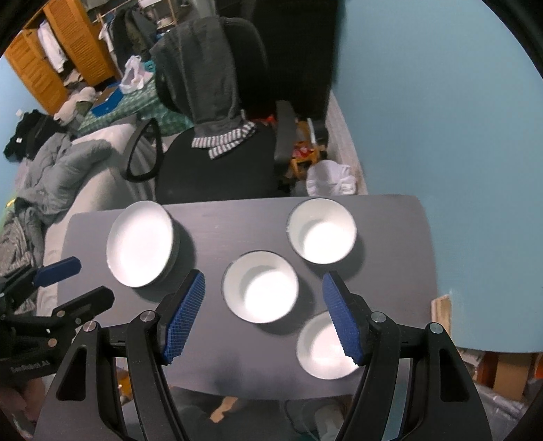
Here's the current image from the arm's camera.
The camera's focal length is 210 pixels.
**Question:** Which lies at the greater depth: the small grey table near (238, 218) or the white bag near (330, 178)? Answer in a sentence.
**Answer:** From the camera's viewpoint, the farther of the small grey table near (238, 218) and the white bag near (330, 178) is the white bag.

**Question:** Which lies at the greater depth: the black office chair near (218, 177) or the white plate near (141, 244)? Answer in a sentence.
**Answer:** From the camera's viewpoint, the farther of the black office chair near (218, 177) and the white plate near (141, 244) is the black office chair.

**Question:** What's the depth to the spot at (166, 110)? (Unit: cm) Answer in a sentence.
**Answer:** Relative to the camera, the spot at (166, 110) sits at a depth of 127.7 cm.

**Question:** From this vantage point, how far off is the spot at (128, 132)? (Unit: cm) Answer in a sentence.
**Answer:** Relative to the camera, the spot at (128, 132) sits at a depth of 99.8 cm.

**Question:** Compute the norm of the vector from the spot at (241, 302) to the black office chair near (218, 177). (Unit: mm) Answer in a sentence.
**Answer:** The distance from the spot at (241, 302) to the black office chair near (218, 177) is 493 mm.

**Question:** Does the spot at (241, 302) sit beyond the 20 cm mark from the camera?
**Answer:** Yep

